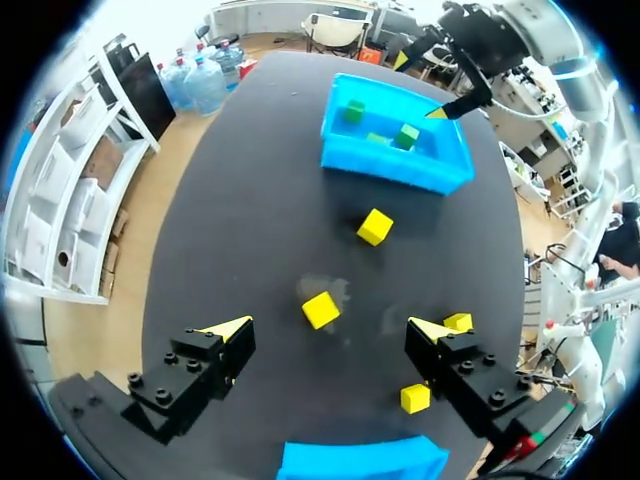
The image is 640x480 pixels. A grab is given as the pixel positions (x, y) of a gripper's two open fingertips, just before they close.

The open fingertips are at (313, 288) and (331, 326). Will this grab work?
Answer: Yes

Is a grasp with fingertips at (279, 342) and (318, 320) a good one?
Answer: No

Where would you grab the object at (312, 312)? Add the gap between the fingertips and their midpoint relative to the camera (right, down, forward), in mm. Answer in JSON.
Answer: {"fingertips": [[299, 320], [338, 298]], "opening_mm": 53, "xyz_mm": [-12, 76, 238]}

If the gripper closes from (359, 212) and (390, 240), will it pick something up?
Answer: Yes

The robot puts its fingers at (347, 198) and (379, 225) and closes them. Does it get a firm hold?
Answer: No

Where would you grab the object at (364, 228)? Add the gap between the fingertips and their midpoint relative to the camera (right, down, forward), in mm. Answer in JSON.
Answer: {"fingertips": [[355, 218], [388, 241]], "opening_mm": 53, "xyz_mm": [56, -19, 273]}

